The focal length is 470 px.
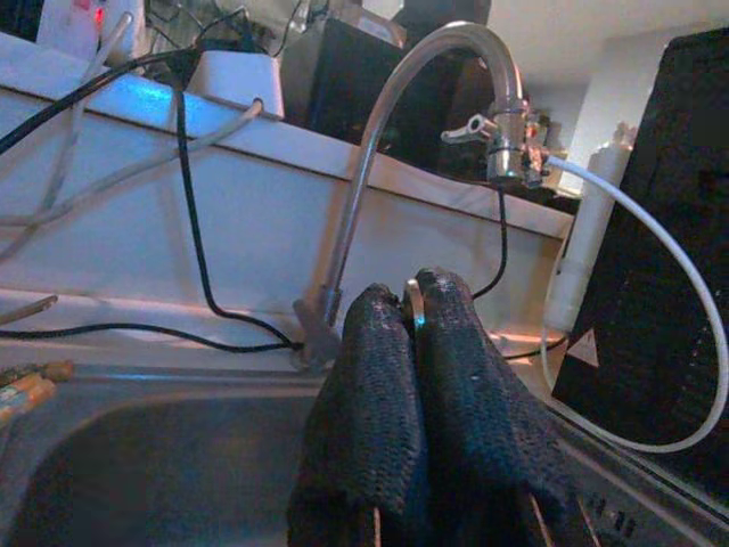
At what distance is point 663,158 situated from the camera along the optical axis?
1.536ft

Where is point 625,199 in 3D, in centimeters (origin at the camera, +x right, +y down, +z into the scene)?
(19.1, -5.4, 33.6)

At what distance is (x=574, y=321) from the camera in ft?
1.807

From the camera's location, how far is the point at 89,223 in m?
0.390

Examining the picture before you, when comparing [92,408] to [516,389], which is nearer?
[516,389]

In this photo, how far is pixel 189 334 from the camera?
43.8 centimetres

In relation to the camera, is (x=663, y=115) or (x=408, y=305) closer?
(x=408, y=305)

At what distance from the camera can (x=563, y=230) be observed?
24.14 inches

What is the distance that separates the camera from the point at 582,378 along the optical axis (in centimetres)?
52.2

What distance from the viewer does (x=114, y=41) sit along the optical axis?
362 mm

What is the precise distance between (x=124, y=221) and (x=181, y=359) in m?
0.131

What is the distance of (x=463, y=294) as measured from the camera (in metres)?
0.083

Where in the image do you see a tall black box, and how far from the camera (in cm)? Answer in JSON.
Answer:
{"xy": [671, 172], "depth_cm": 46.1}

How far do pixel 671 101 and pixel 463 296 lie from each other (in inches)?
20.33

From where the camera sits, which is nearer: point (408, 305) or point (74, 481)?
point (408, 305)

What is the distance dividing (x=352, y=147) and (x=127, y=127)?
0.648 feet

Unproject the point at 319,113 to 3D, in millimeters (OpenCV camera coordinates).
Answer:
(-53, -185, 534)

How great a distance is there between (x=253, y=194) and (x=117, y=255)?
13.2 cm
